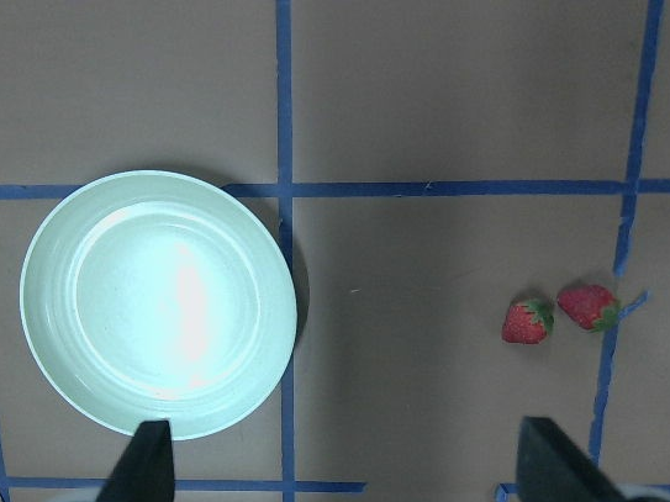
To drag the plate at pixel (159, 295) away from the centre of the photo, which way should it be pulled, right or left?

left

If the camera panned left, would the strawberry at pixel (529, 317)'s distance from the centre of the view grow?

yes

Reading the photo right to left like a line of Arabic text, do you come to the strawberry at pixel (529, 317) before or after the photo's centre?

before

